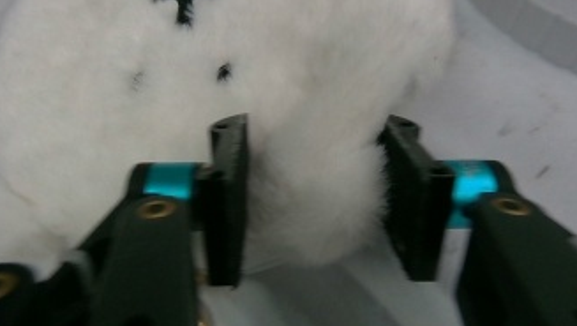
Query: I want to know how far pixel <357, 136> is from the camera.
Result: 10.1 cm
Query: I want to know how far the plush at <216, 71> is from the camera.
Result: 12.7 cm
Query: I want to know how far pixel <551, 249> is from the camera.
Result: 6.1 cm
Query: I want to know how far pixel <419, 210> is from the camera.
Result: 7.9 cm
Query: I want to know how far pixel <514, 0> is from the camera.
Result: 11.7 cm
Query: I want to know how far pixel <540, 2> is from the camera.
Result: 11.2 cm
